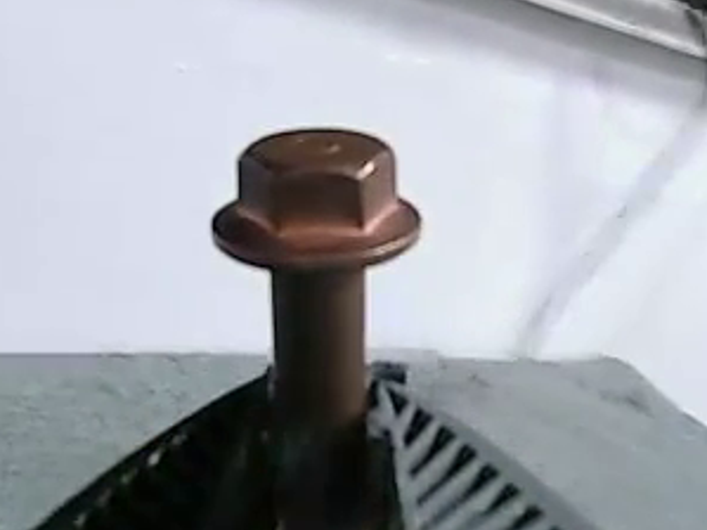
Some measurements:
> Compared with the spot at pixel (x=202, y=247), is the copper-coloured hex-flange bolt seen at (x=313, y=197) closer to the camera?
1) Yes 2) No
1)
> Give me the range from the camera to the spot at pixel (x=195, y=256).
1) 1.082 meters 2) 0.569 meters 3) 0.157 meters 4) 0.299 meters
2)
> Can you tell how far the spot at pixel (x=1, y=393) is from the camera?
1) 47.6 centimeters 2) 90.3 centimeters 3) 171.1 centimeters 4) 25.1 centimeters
1)
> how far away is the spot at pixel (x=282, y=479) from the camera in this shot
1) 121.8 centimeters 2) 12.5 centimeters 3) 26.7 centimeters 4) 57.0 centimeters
2)
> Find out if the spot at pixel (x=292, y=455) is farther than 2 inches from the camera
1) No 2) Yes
2)
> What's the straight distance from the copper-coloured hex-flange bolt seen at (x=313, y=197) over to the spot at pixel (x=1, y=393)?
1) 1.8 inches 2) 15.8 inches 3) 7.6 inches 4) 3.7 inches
2)
